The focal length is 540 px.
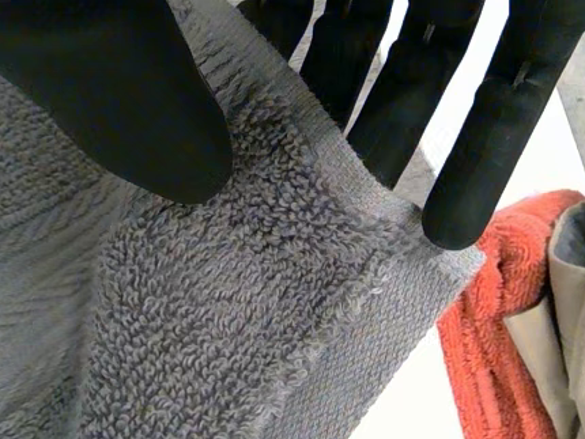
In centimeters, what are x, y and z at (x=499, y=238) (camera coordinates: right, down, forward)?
(10.2, 0.9, 26.4)

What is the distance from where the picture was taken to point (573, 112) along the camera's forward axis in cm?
58.6

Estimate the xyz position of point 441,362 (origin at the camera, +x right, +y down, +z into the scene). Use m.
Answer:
(0.078, 0.075, 0.280)

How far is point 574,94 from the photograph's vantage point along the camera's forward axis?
1.902ft

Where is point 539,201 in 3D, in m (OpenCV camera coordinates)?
(0.162, -0.012, 0.351)

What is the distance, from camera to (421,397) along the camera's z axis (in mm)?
260

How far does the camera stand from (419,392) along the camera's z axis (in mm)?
260

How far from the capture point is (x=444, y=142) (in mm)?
340

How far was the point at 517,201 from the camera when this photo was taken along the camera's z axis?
0.398 m

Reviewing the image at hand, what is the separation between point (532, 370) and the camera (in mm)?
244

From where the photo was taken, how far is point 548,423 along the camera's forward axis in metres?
0.252

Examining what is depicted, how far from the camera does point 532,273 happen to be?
254mm
